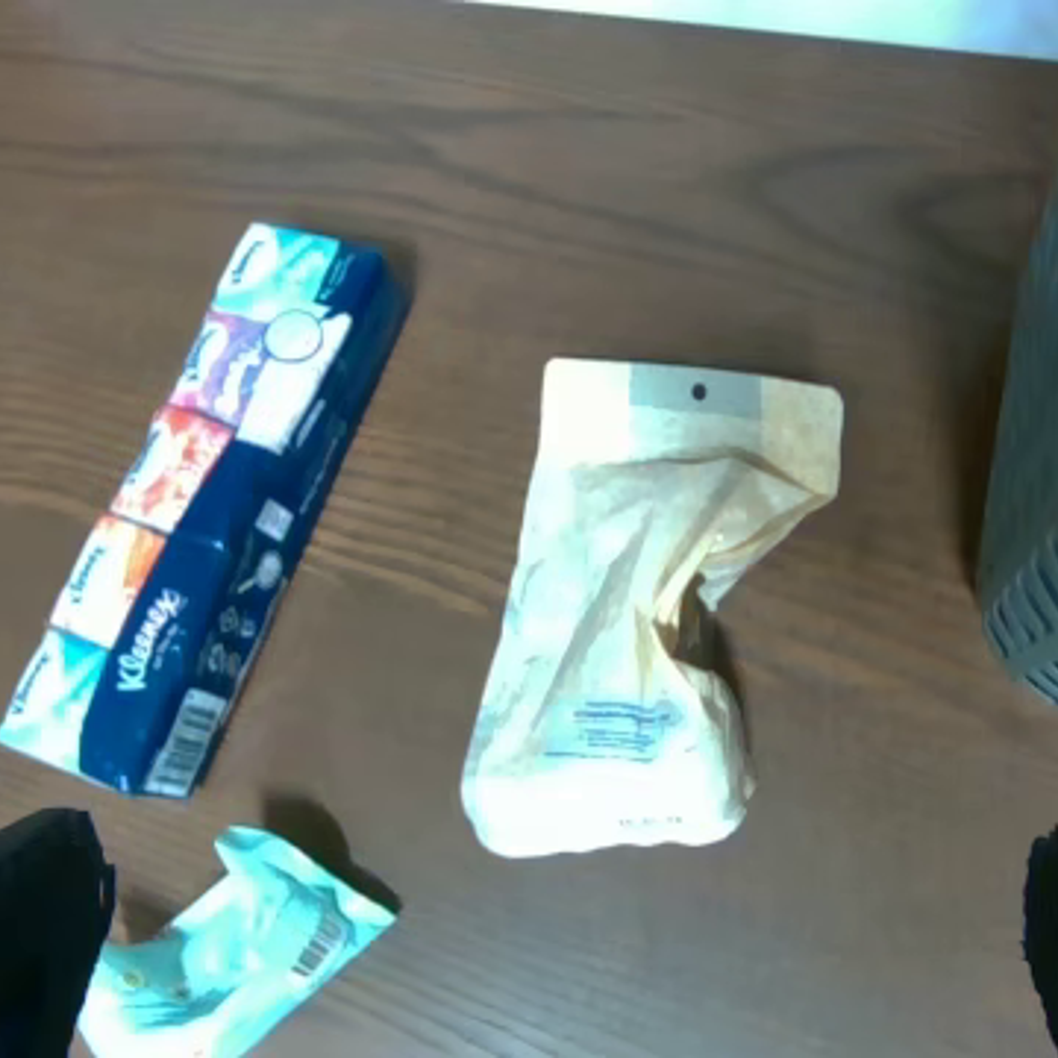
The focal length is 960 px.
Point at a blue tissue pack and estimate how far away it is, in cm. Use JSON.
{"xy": [207, 545], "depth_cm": 41.2}
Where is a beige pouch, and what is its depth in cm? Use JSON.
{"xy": [642, 601], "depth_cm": 38.8}
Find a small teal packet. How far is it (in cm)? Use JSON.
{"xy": [245, 927], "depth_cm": 38.5}
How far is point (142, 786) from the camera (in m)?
0.395
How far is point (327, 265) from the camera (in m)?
0.451
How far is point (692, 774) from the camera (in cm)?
36.5
